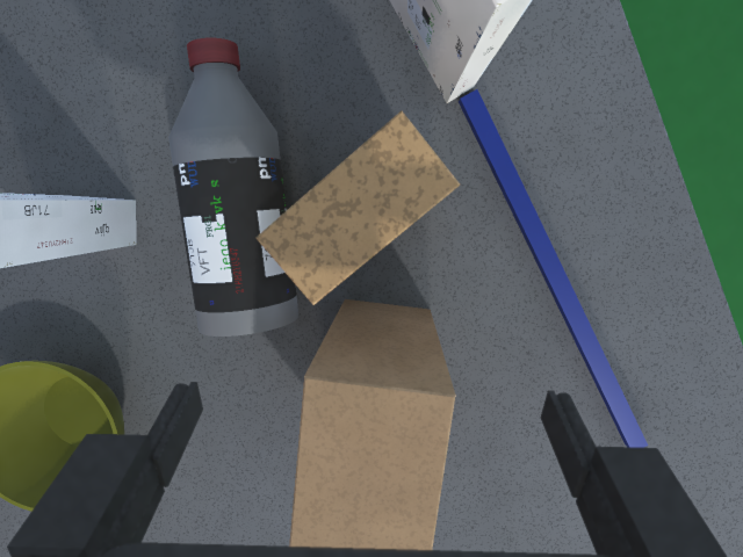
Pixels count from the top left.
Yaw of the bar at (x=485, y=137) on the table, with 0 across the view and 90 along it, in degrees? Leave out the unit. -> 62
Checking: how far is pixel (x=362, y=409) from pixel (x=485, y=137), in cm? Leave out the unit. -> 20.2
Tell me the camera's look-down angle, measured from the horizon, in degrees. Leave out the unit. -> 80
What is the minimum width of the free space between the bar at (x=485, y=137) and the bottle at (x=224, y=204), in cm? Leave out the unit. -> 12.1
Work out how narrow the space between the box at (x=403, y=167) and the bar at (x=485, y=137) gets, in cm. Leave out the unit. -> 4.1
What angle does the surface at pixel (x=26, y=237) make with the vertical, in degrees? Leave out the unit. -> 0
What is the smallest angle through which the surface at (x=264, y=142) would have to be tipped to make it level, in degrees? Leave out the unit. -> 63
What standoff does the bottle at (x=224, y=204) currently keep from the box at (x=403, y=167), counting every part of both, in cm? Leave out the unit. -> 1.2
